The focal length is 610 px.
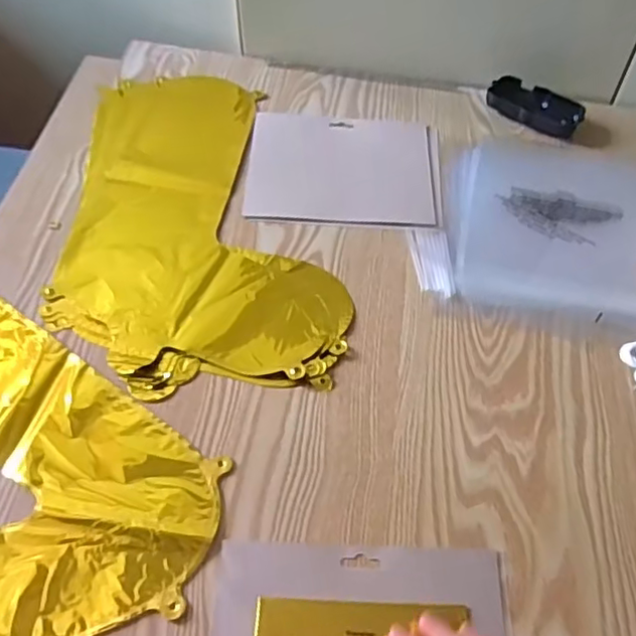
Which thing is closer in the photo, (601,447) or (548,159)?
(601,447)

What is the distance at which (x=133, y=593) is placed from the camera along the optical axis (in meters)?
0.393

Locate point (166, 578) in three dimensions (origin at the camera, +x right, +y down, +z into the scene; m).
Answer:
(-0.102, 0.176, 0.399)

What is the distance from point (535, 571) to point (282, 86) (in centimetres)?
61.8

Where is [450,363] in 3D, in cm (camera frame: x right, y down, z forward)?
(11.5, 4.1, 52.4)

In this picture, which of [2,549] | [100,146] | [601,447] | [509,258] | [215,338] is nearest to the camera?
[2,549]

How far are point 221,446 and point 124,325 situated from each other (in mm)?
147

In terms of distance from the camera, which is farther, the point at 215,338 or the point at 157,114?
the point at 157,114

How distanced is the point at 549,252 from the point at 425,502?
0.988 feet

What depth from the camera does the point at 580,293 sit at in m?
0.578

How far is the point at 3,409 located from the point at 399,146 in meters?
0.484

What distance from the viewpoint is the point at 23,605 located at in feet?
1.277

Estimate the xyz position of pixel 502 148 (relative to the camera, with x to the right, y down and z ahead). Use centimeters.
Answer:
(21.1, -18.8, 71.5)

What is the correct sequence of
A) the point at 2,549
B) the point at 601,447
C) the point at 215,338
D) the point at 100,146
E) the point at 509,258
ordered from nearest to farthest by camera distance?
the point at 2,549 → the point at 601,447 → the point at 215,338 → the point at 509,258 → the point at 100,146

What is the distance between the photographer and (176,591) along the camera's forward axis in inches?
15.52

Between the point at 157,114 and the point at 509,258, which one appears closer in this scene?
the point at 509,258

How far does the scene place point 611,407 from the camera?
495mm

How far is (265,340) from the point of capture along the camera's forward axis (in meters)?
0.530

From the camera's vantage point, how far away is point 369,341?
535mm

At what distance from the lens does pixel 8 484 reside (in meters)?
0.441

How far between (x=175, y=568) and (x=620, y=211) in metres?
0.551

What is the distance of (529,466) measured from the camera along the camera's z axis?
0.461 m

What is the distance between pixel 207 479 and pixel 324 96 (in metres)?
0.506
